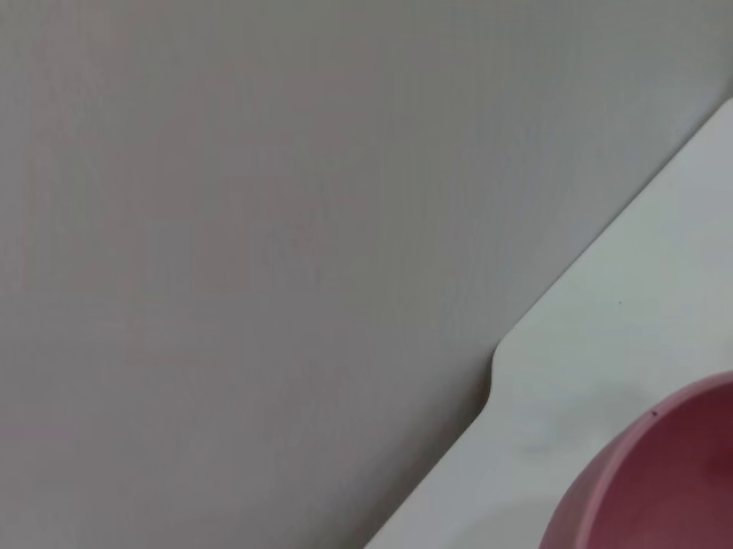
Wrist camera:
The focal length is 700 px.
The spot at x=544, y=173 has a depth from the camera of 42.6 cm.
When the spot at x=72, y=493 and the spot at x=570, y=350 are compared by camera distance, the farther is the spot at x=570, y=350.
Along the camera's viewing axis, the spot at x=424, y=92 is 31.3 cm out.
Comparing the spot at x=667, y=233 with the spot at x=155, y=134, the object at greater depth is the spot at x=667, y=233.
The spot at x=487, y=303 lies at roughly 43.5 cm from the camera.
